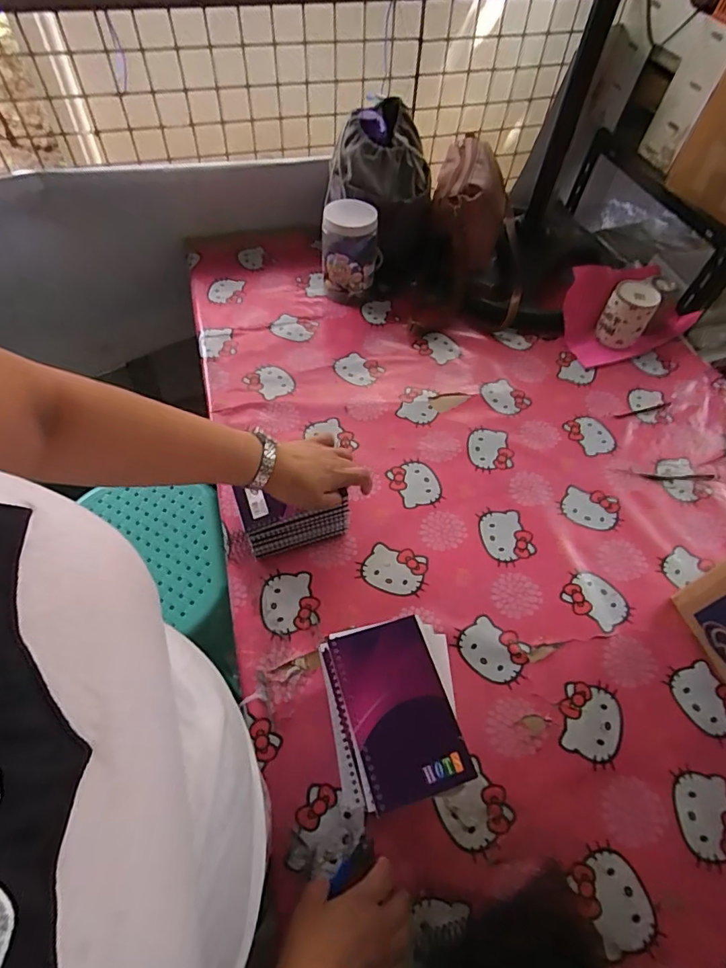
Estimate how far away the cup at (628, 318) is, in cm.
92.4
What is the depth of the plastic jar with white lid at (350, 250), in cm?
93.7
